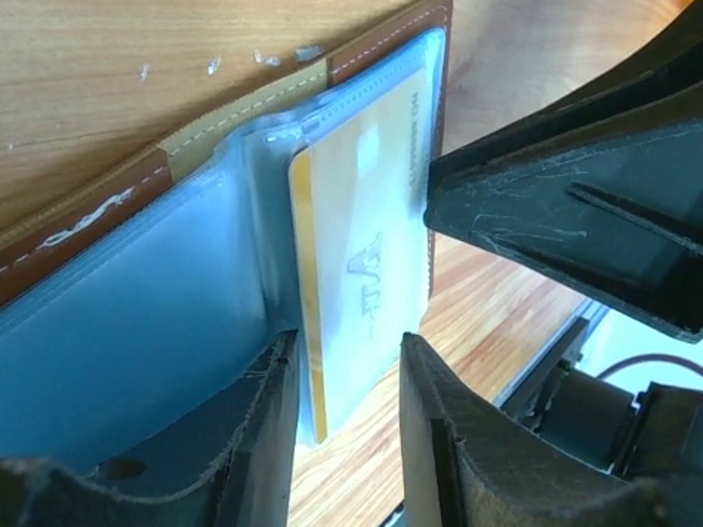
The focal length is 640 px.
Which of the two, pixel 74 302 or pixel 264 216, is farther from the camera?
pixel 264 216

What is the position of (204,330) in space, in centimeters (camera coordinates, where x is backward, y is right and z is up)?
(-12.5, -2.8, -1.3)

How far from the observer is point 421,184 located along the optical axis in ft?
0.561

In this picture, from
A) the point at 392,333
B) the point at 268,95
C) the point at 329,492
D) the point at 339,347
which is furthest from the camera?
the point at 329,492

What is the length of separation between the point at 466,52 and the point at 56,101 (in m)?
0.133

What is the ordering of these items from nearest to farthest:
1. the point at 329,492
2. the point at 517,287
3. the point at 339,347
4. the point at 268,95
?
the point at 268,95
the point at 339,347
the point at 329,492
the point at 517,287

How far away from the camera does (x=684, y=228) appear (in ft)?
0.531

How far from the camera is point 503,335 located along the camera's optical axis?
35.8 cm

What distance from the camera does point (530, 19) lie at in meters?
0.223

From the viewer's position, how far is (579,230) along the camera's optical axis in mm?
168

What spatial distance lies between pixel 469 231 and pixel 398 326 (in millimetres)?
35

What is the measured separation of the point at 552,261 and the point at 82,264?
0.398 feet

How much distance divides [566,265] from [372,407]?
9.3 cm

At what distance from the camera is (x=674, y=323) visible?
0.170 metres

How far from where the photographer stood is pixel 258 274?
5.27 inches

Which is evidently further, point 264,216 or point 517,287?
point 517,287

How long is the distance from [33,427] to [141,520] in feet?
0.215

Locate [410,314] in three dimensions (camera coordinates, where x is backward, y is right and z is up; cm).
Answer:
(-19.3, 1.8, -1.5)

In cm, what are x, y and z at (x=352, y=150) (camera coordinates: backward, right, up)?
(-13.5, 0.0, 2.4)

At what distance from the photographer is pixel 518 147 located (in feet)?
0.566

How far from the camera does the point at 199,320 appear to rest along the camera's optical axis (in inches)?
4.83

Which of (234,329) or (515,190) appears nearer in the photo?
(234,329)
